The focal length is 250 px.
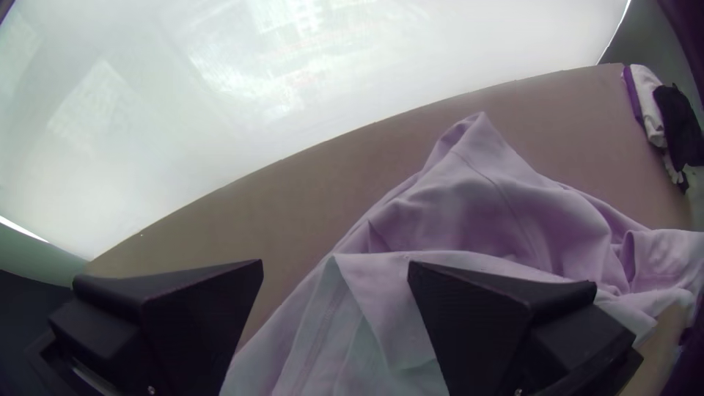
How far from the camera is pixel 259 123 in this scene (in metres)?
0.39

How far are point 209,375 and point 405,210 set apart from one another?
0.435 feet

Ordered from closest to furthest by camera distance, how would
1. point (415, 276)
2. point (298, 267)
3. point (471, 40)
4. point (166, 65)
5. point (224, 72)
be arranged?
1. point (415, 276)
2. point (298, 267)
3. point (166, 65)
4. point (224, 72)
5. point (471, 40)

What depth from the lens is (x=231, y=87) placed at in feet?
1.03

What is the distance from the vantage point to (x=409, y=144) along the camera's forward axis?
0.691 ft

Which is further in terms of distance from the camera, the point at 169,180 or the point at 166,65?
the point at 169,180

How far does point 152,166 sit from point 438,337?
46.5cm

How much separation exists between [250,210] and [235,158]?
0.26 metres

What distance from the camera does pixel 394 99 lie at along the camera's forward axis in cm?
43.8

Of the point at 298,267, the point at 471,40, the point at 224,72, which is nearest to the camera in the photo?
the point at 298,267

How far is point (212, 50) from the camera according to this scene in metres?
0.25

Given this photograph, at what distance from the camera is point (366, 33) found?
1.015ft

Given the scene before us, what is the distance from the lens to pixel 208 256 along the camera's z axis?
0.671ft

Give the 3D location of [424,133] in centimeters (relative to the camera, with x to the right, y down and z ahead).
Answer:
(8.1, -6.3, 21.3)

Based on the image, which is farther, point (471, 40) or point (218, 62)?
point (471, 40)

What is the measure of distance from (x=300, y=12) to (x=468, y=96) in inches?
8.95

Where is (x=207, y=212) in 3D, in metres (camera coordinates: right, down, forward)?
(-0.119, 0.009, 0.218)

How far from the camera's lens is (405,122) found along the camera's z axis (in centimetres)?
21.9

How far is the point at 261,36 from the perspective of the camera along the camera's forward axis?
0.26 metres

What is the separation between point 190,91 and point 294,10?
17.8 cm

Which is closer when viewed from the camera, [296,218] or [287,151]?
[296,218]

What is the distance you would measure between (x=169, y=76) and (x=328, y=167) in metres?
0.26

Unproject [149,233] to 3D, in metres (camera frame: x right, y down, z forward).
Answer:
(-0.203, 0.033, 0.222)
